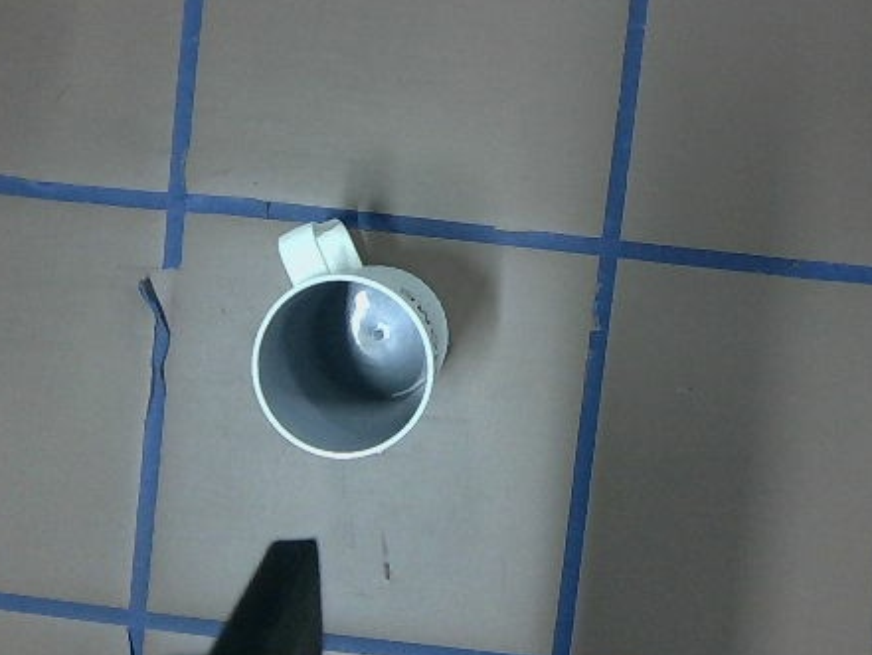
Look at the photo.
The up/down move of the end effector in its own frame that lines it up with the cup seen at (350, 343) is 4.0 cm down.
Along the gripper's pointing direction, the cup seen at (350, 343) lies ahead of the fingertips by 34.1 cm.
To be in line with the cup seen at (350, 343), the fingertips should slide 10.7 cm to the left.
